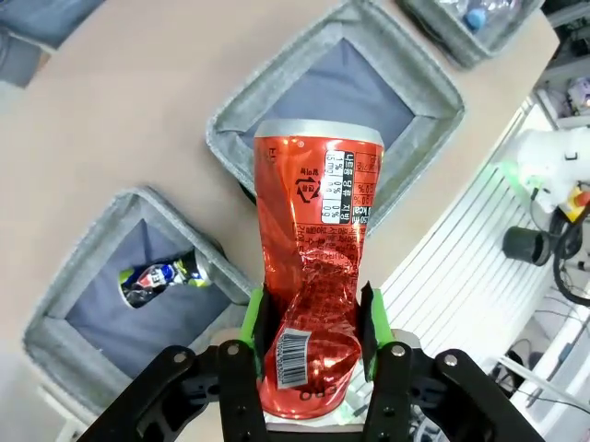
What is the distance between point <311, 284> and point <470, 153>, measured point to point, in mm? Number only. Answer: 457
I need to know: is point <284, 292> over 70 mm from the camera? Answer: yes
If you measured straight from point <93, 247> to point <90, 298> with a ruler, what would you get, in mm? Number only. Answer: 75
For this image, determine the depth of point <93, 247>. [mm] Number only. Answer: 401
